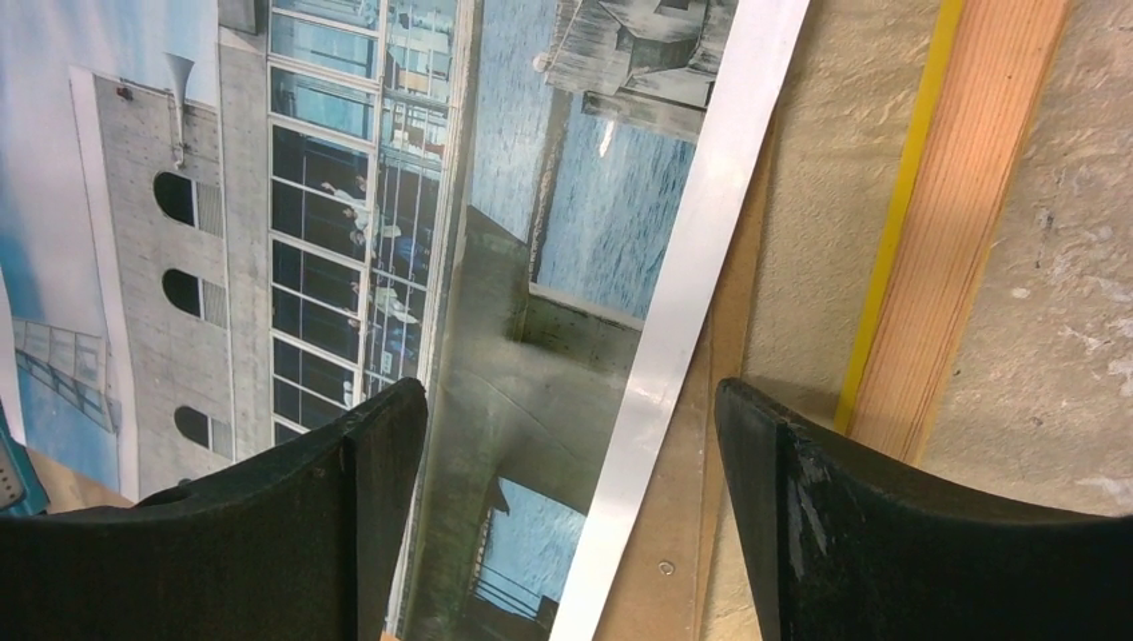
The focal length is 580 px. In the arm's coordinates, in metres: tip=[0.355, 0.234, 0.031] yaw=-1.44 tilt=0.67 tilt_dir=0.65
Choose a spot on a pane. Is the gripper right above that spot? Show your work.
Pane: at (317, 100)
Spot straight below the gripper: (589, 370)
Error right in the image ≈ -0.079 m
Error up in the image ≈ 0.072 m
Image right, in the arm's axes = (cos(yaw), sin(yaw)) = (cos(-1.44), sin(-1.44)) = (0.130, -0.991)
Image up, in the arm's axes = (-sin(yaw), cos(yaw)) = (0.991, 0.130)
Move = error right × image right + error up × image up = -0.079 × (0.130, -0.991) + 0.072 × (0.991, 0.130) = (0.061, 0.088) m
Target = tip + move = (0.355, 0.234) + (0.061, 0.088) = (0.416, 0.322) m
Length of the move = √(0.061² + 0.088²) = 0.107 m
Lined up (within 0.02 m)? 0.107 ≥ 0.02, so no
